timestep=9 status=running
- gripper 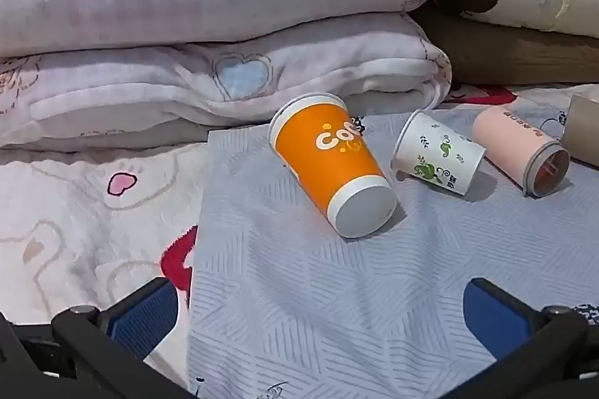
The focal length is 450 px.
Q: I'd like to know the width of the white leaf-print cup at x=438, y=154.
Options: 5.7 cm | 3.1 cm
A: 5.7 cm
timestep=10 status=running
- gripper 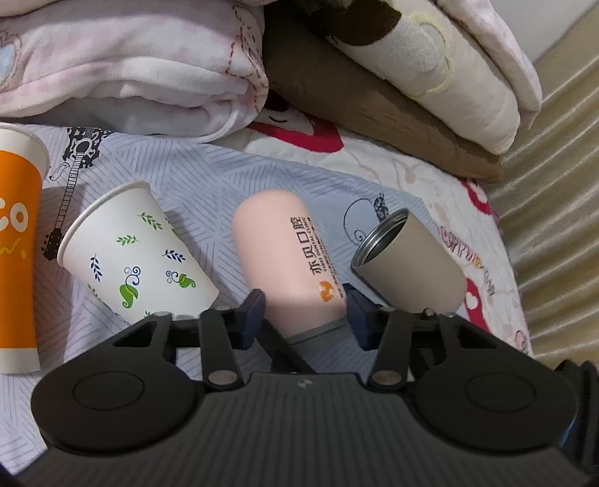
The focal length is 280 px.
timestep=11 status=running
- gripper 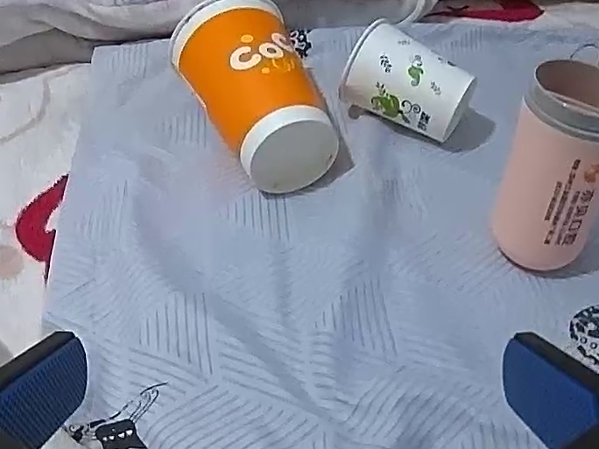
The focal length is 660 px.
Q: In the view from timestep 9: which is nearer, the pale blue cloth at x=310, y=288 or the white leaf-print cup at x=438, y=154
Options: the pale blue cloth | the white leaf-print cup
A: the pale blue cloth
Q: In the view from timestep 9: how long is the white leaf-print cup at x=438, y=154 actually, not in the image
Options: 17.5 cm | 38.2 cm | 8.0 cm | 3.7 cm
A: 8.0 cm
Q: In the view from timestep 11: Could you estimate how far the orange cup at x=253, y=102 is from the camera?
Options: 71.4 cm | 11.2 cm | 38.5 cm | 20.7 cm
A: 38.5 cm
